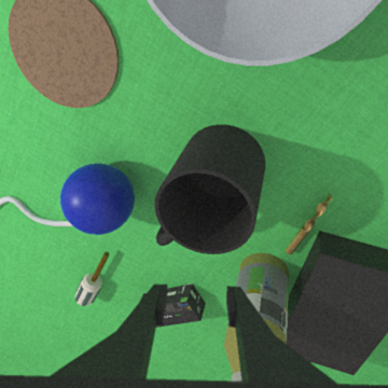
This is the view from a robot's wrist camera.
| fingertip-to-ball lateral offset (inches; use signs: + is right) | -3.4 |
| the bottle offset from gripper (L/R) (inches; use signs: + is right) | 2.3 |
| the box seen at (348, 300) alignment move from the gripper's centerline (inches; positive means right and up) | [5.4, -4.5] |
